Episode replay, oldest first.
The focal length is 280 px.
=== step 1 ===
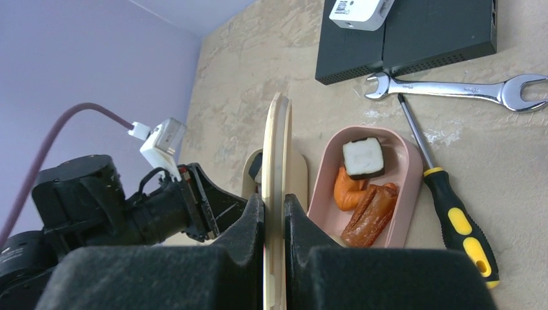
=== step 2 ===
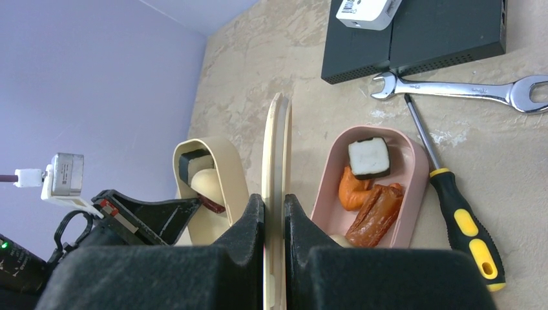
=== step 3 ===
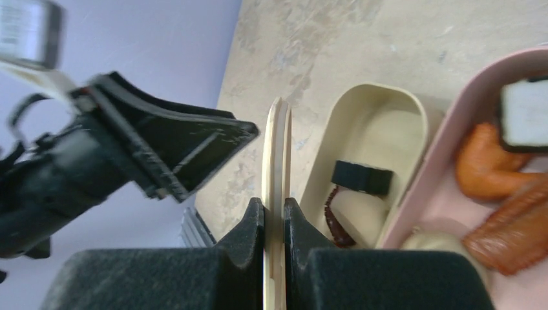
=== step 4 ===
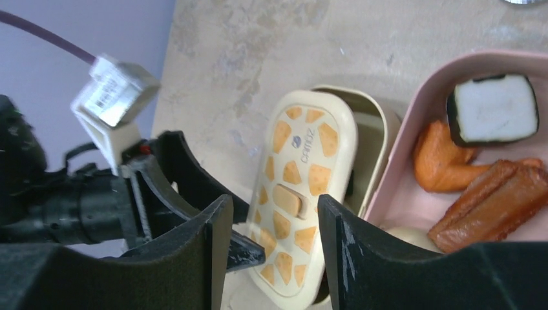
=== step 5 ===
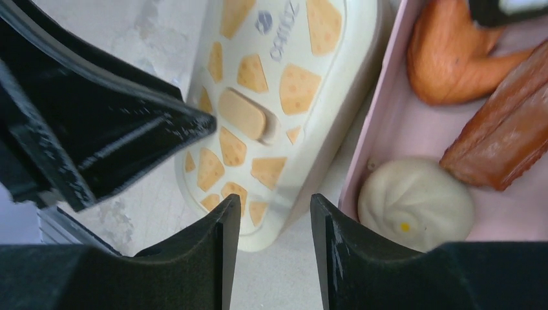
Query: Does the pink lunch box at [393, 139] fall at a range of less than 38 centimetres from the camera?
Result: Yes.
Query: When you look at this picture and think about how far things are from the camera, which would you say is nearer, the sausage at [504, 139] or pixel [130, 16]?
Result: The sausage at [504, 139].
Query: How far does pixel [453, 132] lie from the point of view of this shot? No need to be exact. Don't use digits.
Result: Fifteen centimetres.
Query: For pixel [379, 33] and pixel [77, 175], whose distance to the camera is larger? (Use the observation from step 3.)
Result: Pixel [379, 33].
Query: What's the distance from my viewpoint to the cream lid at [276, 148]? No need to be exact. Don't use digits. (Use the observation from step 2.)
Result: Thirteen centimetres.
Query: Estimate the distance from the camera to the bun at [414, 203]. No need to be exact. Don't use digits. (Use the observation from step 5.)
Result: Thirteen centimetres.
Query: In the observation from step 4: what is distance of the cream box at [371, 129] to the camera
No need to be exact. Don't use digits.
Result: Twenty-four centimetres.
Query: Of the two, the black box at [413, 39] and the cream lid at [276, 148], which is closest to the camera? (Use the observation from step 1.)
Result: The cream lid.
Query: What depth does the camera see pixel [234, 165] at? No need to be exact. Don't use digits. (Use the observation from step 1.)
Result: Fifty-three centimetres.
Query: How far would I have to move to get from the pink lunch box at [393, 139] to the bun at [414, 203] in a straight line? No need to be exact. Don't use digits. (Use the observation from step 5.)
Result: Five centimetres.
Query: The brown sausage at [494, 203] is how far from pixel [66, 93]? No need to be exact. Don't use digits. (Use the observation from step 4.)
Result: Sixty-two centimetres.
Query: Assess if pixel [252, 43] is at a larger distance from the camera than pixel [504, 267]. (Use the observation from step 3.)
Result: Yes.
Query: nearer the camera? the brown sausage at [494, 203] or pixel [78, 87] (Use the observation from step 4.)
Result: The brown sausage at [494, 203].
